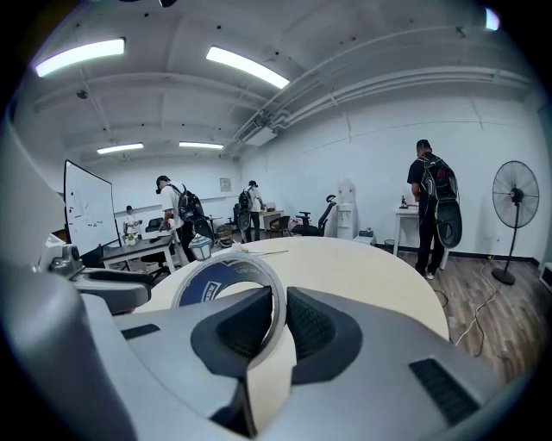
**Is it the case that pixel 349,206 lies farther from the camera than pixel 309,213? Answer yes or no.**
No

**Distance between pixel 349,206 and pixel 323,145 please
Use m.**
Roughly 1.52m

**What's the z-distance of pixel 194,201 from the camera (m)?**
Roughly 1.59m

